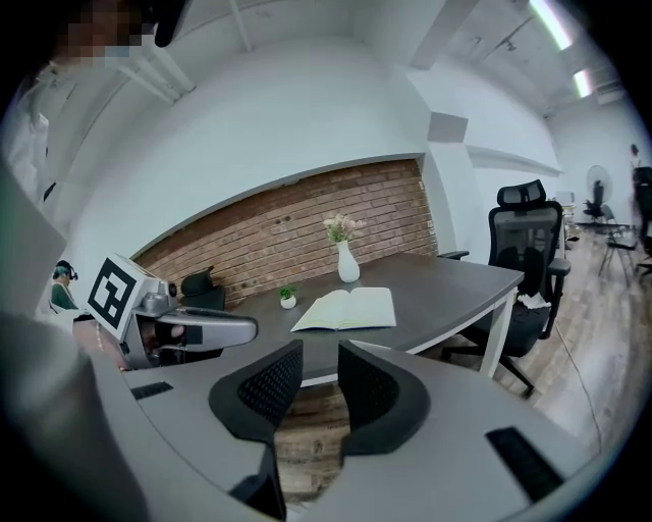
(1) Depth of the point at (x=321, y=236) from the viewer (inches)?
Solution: roughly 40.3 inches
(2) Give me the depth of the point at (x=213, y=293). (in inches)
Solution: roughly 32.4 inches
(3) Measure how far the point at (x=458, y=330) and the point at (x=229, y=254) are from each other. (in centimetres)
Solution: roughly 125.2 centimetres
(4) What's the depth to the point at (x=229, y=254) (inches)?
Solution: roughly 39.8 inches
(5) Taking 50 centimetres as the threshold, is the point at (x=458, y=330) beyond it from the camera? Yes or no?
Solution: no
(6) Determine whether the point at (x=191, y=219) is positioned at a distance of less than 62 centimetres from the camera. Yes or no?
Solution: no
